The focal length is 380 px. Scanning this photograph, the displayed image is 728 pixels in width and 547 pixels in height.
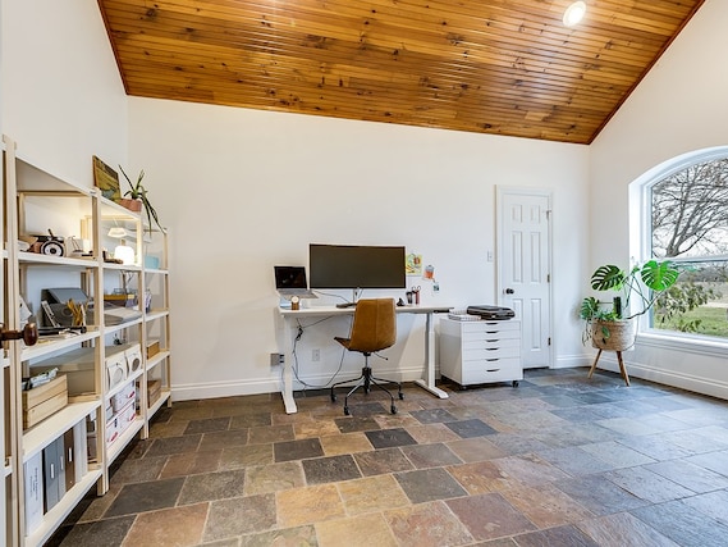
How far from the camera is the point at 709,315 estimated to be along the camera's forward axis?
11.6 ft

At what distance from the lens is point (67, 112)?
231cm

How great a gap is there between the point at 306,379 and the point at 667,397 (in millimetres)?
3204

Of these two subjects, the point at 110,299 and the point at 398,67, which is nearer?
the point at 110,299

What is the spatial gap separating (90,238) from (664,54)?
515 cm

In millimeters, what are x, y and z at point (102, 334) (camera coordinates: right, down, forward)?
(-1259, 297, 1849)

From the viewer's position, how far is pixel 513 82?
3674 mm

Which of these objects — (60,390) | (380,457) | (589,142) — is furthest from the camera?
(589,142)

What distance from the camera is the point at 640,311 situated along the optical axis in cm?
407

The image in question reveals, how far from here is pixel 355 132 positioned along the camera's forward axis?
3.73 m

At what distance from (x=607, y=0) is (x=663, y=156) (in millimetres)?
1562

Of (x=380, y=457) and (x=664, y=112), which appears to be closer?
(x=380, y=457)

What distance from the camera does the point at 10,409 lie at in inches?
50.7

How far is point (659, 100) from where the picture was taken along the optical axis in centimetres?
374

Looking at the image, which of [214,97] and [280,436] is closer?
[280,436]

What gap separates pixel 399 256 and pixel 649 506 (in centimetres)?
242

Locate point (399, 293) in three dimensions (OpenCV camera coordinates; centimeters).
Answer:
(36, 21, 384)

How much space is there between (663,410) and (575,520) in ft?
6.49

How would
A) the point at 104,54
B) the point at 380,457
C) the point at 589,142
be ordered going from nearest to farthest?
the point at 380,457
the point at 104,54
the point at 589,142

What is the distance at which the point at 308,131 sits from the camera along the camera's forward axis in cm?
361

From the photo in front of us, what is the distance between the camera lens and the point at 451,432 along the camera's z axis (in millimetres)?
2606

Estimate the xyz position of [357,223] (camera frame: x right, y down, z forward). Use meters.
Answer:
(-0.06, -0.49, 3.73)

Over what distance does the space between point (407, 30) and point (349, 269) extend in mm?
2023
